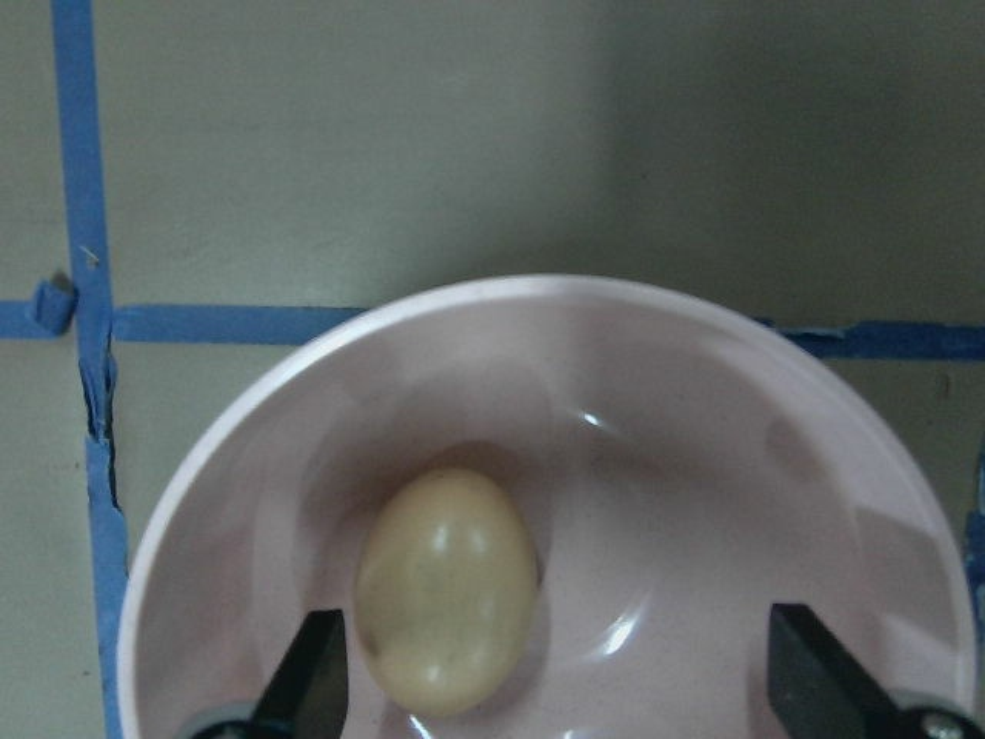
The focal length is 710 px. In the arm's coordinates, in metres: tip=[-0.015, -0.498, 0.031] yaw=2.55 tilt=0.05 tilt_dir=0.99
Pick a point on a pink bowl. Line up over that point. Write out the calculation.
Pink bowl: pixel (699, 478)
Spot straight below the gripper: (543, 573)
Gap right in the image ≈ 0.037 m
Gap up in the image ≈ 0.029 m
Image right, in the arm's axes = (cos(yaw), sin(yaw)) = (cos(2.55), sin(2.55)) = (-0.830, 0.558)
Image up, in the arm's axes = (-sin(yaw), cos(yaw)) = (-0.558, -0.830)
Move = gap right × image right + gap up × image up = 0.037 × (-0.830, 0.558) + 0.029 × (-0.558, -0.830) = (-0.047, -0.003) m
New position = tip + move = (-0.015, -0.498) + (-0.047, -0.003) = (-0.062, -0.501) m
Distance to move = √((-0.047)² + (-0.003)²) = 0.047 m
Already lined up (within 0.02 m)? 0.047 ≥ 0.02, so no
